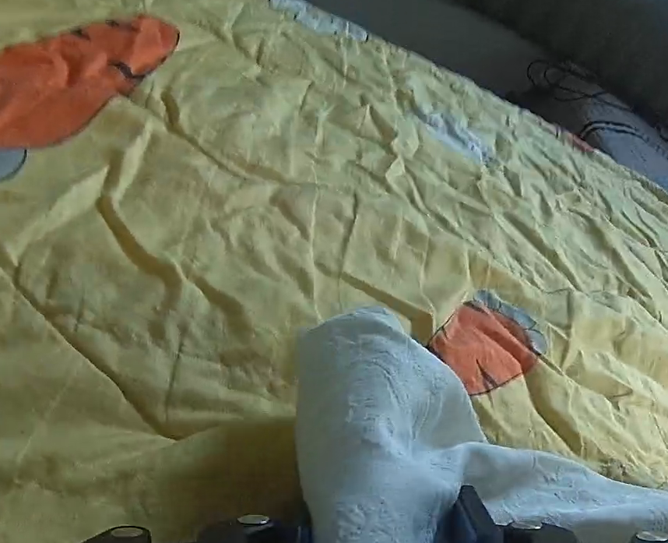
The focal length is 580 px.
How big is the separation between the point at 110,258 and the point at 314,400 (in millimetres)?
105

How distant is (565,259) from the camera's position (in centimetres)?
36.6

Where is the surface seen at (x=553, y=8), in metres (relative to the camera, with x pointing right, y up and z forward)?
(0.488, 0.634, 1.187)

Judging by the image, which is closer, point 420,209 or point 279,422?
point 279,422

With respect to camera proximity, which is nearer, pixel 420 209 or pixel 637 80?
pixel 420 209

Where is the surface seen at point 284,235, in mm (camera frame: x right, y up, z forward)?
(-22, 16, 262)

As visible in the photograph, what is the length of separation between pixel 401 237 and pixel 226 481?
0.17m

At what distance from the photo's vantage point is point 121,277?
20.4cm

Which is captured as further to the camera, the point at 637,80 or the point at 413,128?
the point at 637,80

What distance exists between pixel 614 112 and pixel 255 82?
92.3 cm

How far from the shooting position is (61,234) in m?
0.21

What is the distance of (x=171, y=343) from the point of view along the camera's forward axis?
19.2cm

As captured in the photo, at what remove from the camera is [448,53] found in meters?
1.29

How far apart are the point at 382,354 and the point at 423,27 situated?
127.6cm

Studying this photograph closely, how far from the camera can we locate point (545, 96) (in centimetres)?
116.1

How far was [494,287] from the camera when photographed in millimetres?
303

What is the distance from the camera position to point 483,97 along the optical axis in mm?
573

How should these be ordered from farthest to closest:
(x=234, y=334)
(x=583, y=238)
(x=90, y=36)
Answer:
(x=583, y=238) → (x=90, y=36) → (x=234, y=334)

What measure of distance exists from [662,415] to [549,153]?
309 mm

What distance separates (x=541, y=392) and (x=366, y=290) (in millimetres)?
95

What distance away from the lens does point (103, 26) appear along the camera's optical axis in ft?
1.12

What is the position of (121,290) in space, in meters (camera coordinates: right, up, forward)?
(-0.076, -0.005, 0.199)

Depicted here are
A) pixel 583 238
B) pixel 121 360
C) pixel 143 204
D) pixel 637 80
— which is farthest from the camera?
pixel 637 80
